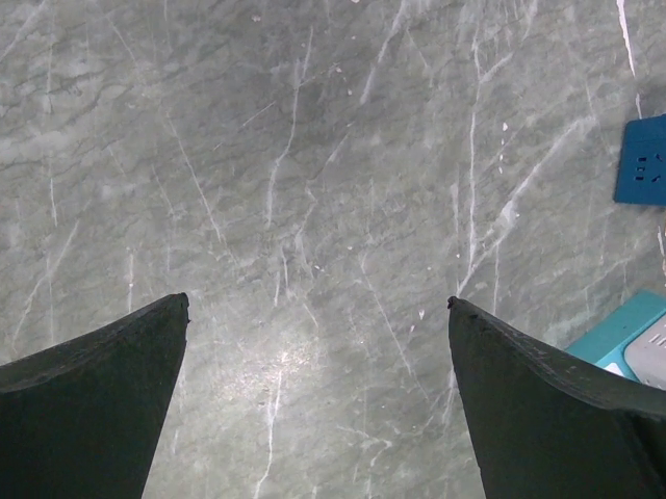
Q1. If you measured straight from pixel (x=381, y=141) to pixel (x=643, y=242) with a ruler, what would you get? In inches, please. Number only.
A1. 8.5

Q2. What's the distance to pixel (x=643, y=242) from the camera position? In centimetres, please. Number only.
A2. 33.7

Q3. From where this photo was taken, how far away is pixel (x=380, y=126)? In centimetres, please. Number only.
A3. 30.6

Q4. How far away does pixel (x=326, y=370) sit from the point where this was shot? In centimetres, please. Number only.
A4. 32.9

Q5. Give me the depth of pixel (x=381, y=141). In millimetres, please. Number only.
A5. 307

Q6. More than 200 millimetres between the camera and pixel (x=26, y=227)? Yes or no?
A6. Yes.

